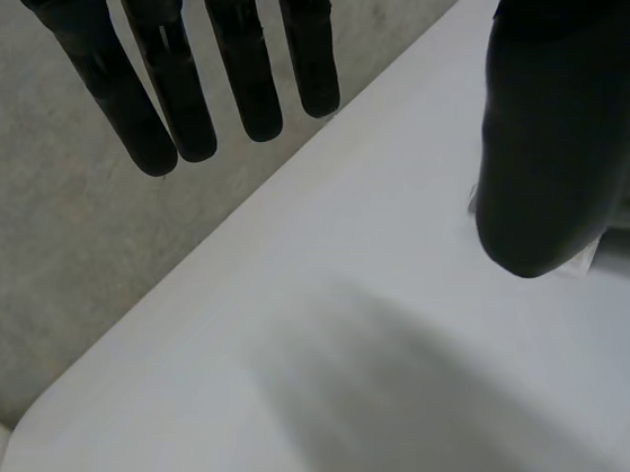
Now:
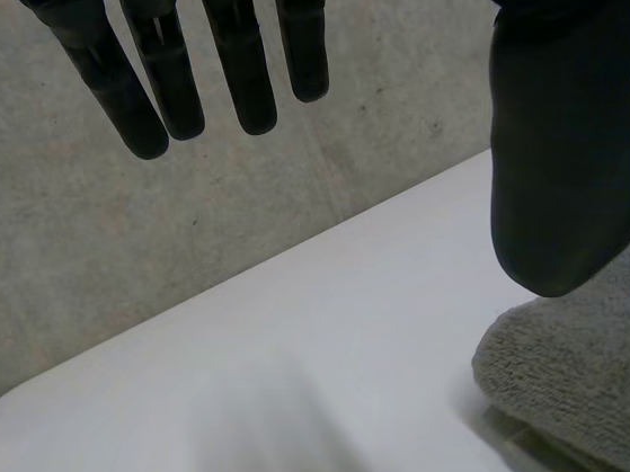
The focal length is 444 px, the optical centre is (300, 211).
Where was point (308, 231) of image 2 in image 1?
[279, 158]
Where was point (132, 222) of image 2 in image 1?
[95, 201]
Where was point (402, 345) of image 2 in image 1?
[409, 227]
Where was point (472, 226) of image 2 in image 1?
[443, 97]
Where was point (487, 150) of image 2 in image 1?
[435, 22]
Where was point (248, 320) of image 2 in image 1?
[246, 259]
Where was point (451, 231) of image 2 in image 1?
[423, 108]
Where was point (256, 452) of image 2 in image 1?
[294, 374]
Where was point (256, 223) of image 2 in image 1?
[224, 165]
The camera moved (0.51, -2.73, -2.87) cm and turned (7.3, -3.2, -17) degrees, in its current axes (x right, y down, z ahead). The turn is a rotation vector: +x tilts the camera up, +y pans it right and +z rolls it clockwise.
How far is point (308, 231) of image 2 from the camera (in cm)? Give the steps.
In image 1: (279, 158)
Lens distortion: small
Without the rotation = (279, 158) rotated by (-7.3, 3.2, 17) degrees = (312, 214)
Parallax in y = 214 - 231 = -17 px
Pixels from centre = 214 - 211 = 3 px
Depth = (focal length * move down - pixels from centre * move ahead) / parallax = (444 * (-2.73) - 3 * (-2.87)) / (-17) = (-1212.12 - (-8.61)) / (-17) = -1203.51 / (-17) = 70.8 cm
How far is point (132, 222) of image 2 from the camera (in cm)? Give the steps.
In image 1: (95, 201)
Lens distortion: small
Without the rotation = (95, 201) rotated by (-7.3, 3.2, 17) degrees = (128, 202)
Parallax in y = 202 - 222 = -20 px
Pixels from centre = 202 - 211 = -9 px
Depth = (focal length * move down - pixels from centre * move ahead) / parallax = (444 * (-2.73) - (-9) * (-2.87)) / (-20) = (-1212.12 - 25.83) / (-20) = -1237.95 / (-20) = 61.9 cm
